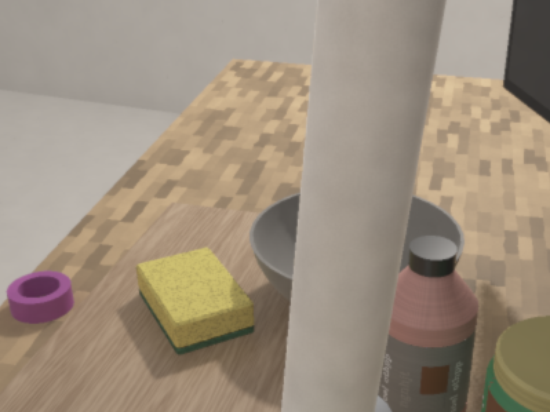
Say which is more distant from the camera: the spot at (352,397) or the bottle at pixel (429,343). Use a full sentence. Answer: Comparing the spot at (352,397) with the bottle at pixel (429,343), the object at greater depth is the bottle at pixel (429,343).
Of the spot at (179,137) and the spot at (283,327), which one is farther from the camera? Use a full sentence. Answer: Of the pair the spot at (283,327) and the spot at (179,137), the one farther out is the spot at (179,137).
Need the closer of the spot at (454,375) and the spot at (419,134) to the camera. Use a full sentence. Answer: Checking the spot at (454,375) against the spot at (419,134), the one with less depth is the spot at (419,134).
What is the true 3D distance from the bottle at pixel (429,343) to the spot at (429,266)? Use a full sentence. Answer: The real-world distance between the bottle at pixel (429,343) and the spot at (429,266) is approximately 49 mm.
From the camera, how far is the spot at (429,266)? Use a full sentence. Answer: In camera coordinates, the spot at (429,266) has a depth of 486 mm.
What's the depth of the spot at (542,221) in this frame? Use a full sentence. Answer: From where the picture was taken, the spot at (542,221) is about 796 mm away.
